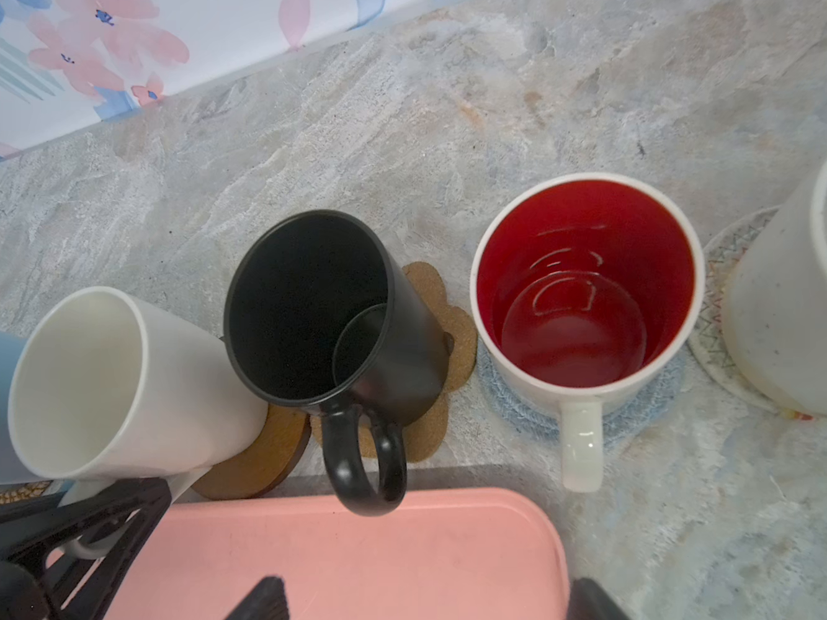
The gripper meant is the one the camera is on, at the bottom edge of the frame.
Measured left/right from the fingertips, the cream mug at x=120, y=377 sits 17 centimetres to the left.
The left/right gap between the gripper fingers and the brown wooden coaster at x=261, y=455 measures 10 centimetres to the left.
Ignoring sideways offset, the brown wooden coaster at x=261, y=455 is ahead of the fingertips along the approach axis by 15 centimetres.
